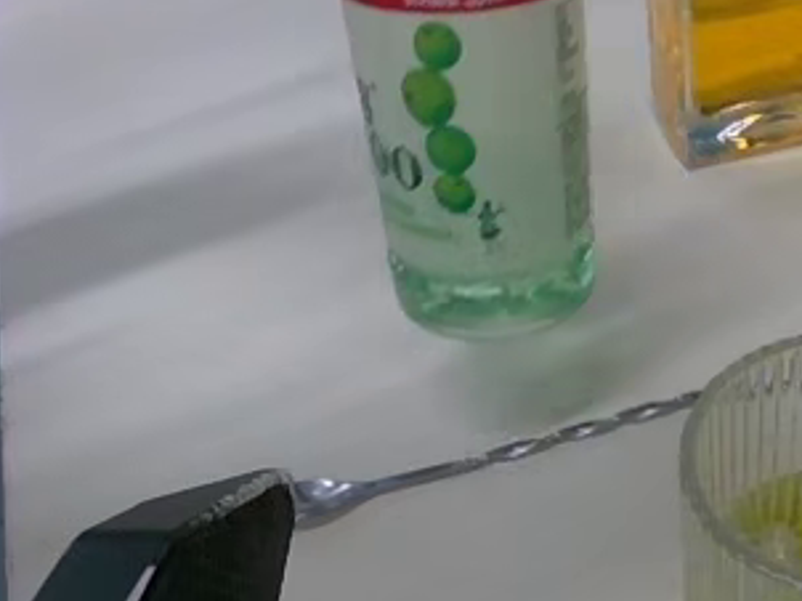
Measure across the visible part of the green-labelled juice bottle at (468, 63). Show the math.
Actual size ≈ 6.4 cm
Endpoints: (356, 68), (585, 59)
Apparent size = √((585 - 356)² + (68 - 59)²) = 229 px
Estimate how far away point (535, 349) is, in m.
0.369
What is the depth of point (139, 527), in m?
0.075
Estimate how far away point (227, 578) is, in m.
0.082
